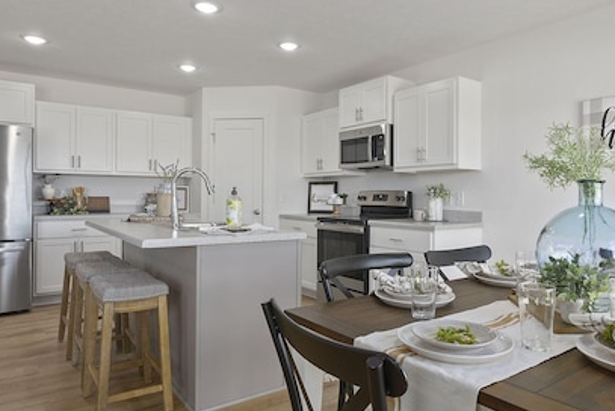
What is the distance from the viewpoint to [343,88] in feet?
16.5

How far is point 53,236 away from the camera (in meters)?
4.86

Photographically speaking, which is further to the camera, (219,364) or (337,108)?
(337,108)

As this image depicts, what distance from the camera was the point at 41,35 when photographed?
3.85 meters

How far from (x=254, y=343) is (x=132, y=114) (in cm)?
377

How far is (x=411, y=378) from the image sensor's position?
0.96 meters

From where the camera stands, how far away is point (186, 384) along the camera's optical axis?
8.40 ft

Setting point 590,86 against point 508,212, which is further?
point 508,212

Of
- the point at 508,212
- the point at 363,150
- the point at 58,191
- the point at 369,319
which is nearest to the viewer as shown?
the point at 369,319

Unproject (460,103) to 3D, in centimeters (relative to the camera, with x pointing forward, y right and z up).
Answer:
(358, 126, 84)

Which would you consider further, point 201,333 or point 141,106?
point 141,106

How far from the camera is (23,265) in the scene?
14.9ft

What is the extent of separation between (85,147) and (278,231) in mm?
3504

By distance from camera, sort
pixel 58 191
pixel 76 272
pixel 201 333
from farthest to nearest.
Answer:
pixel 58 191 > pixel 76 272 > pixel 201 333

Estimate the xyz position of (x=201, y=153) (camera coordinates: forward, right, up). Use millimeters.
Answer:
(5520, -1232, 625)

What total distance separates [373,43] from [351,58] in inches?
19.0

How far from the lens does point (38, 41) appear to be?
3.99 metres

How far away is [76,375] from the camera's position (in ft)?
9.83

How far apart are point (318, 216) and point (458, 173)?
1618 mm

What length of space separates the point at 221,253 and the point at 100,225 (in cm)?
118

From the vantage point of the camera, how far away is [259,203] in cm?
550

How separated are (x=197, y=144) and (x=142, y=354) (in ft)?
10.9

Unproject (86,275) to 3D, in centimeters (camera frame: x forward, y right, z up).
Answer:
(268, -122, -39)
